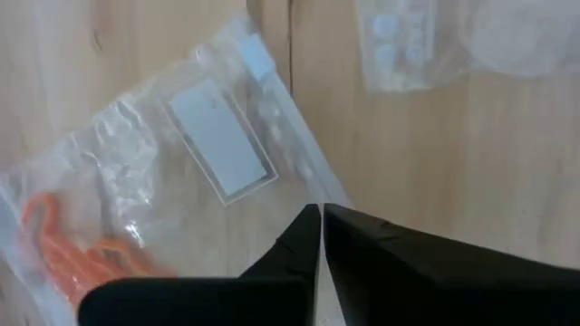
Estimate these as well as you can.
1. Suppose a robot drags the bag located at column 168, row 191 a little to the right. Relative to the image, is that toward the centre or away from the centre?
Toward the centre
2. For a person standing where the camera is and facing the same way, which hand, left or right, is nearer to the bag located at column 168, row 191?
Left
